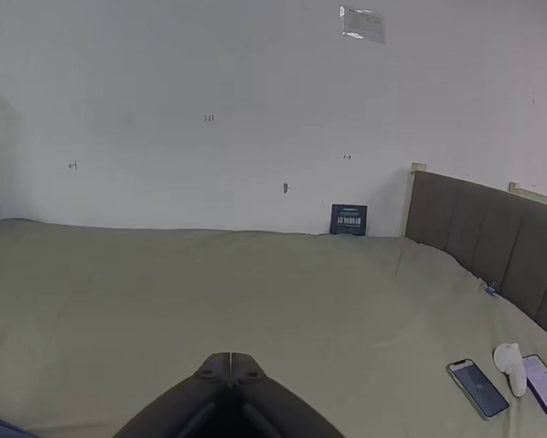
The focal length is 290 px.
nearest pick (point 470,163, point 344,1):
Point 344,1.
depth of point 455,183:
0.950 m.
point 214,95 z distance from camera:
1.125 m.
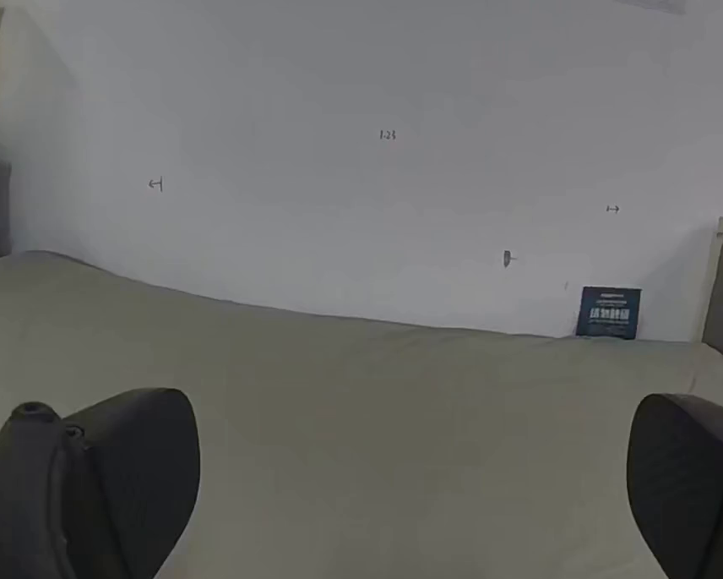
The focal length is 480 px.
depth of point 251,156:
1.203 m.
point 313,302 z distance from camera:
1.294 m.
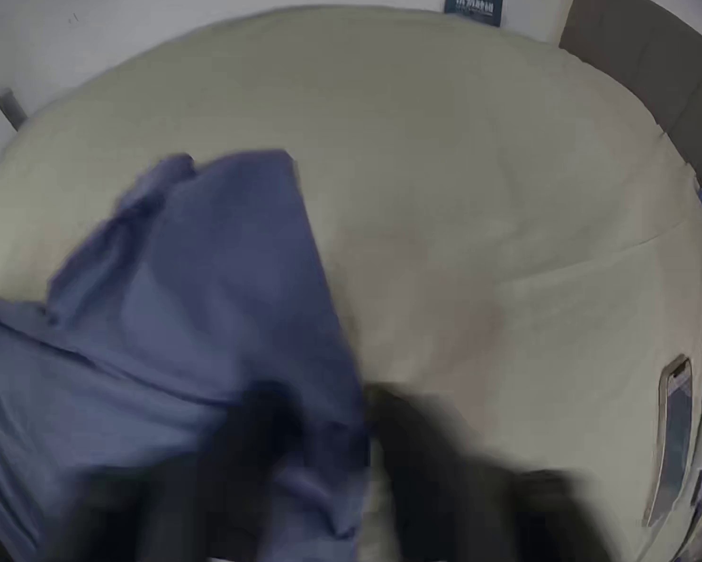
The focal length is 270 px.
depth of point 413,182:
0.154 m.
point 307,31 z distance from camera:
0.291 m.
